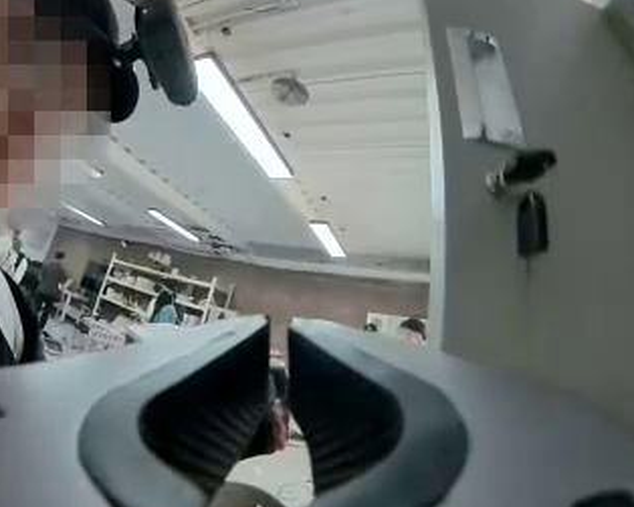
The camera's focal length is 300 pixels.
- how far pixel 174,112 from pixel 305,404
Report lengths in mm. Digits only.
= 2689
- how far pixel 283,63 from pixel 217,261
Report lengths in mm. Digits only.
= 4238
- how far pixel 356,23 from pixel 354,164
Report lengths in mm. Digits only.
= 1390
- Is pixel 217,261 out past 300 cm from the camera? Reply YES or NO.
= YES
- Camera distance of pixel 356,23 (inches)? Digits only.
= 50.2
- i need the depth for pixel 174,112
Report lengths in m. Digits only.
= 2.201
